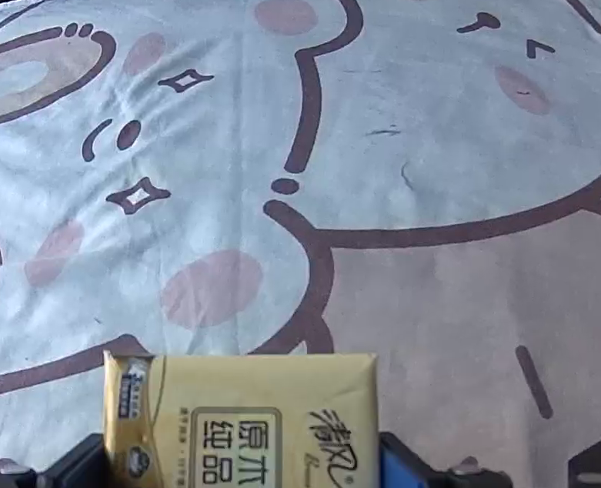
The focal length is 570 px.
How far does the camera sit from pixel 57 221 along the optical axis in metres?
0.311

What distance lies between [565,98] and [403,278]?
0.185 metres

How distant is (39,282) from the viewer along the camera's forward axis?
0.287 meters

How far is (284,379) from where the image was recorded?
5.00 inches

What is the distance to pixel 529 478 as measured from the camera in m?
0.218

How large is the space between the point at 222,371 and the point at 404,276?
163 millimetres

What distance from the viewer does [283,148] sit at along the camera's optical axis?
0.328 m

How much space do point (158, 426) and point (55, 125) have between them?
0.984 feet

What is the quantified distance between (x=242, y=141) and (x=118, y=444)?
23.9 centimetres

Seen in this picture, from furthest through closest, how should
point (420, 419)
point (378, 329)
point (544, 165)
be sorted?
point (544, 165)
point (378, 329)
point (420, 419)

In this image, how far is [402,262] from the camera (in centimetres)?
28.0

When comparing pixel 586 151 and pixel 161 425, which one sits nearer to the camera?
pixel 161 425

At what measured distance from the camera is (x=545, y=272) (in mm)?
273

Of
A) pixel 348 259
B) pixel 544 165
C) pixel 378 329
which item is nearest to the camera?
pixel 378 329

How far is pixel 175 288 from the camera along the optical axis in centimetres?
27.9

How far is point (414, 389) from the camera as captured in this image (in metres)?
0.244

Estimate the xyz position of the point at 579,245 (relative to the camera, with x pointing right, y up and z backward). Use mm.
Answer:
(149, 2, -281)

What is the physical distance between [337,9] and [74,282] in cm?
27.2

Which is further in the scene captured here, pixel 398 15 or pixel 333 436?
pixel 398 15

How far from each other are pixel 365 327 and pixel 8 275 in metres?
0.197

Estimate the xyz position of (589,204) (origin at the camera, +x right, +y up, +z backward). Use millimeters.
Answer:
(164, 26, -296)

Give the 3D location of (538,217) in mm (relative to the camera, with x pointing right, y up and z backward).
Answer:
(129, 16, -292)

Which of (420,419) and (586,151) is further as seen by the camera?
(586,151)
